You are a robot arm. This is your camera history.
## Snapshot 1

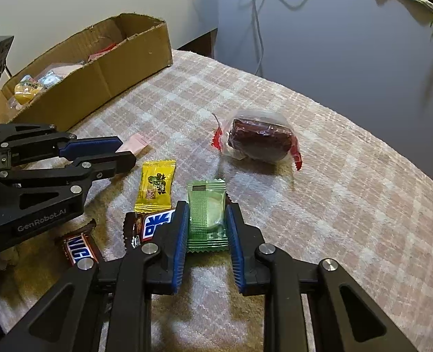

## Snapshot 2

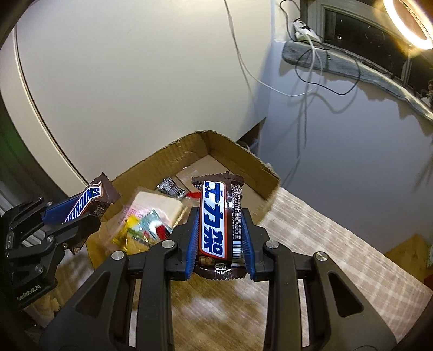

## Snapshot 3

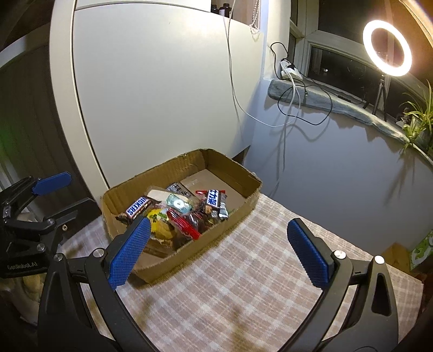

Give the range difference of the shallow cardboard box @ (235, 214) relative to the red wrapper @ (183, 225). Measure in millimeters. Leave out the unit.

48

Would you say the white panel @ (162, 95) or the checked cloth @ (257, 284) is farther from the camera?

white panel

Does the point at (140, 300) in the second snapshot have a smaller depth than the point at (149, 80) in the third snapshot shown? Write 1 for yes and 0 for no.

1

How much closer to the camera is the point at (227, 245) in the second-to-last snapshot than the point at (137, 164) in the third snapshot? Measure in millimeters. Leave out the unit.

242

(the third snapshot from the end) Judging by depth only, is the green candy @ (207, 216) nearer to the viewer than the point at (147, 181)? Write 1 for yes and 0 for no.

1

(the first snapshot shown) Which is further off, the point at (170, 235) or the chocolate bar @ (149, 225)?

chocolate bar @ (149, 225)

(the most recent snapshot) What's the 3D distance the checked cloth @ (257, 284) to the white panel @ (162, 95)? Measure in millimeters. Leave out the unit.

389

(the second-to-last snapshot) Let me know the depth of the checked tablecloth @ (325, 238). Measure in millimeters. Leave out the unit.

197

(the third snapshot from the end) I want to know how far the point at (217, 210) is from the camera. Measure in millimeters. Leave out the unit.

124

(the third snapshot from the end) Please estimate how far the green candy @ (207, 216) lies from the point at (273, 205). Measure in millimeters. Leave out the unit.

59

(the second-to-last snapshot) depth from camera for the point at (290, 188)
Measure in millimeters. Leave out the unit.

790

